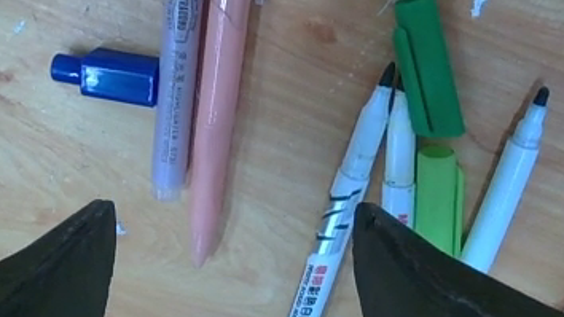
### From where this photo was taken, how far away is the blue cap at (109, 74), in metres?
0.185 metres

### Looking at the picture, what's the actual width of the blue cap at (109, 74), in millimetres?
15 millimetres

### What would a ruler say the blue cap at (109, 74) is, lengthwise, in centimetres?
3.4 centimetres

